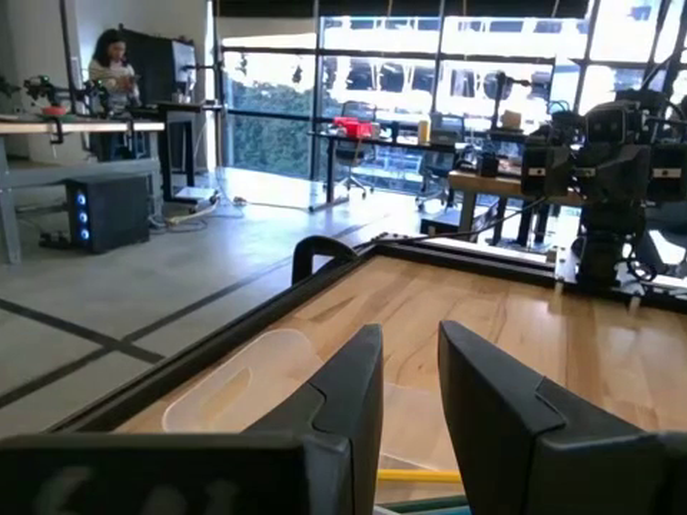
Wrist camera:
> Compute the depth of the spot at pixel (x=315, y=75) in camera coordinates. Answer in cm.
approx. 500.7 cm
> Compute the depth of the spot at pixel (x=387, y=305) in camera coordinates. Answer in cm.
approx. 62.5 cm
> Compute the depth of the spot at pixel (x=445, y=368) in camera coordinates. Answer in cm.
approx. 9.4 cm
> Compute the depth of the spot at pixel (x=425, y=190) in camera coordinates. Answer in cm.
approx. 474.3 cm
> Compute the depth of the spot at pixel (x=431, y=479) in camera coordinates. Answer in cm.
approx. 32.3 cm
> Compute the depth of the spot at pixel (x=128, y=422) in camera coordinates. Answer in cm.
approx. 36.9 cm
